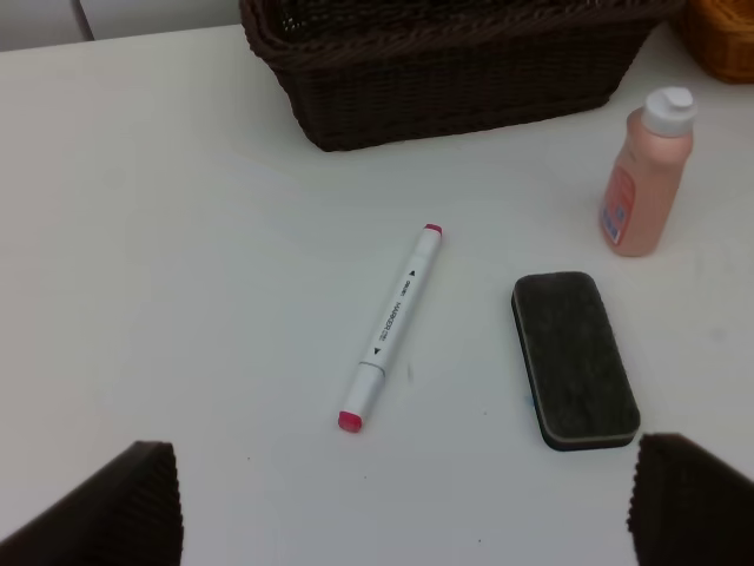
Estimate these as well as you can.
Which has more distance from the camera: the pink bottle or the dark olive-brown basket? Answer: The dark olive-brown basket.
Width of the pink bottle please. I need it in inches. Answer: 1.5 in.
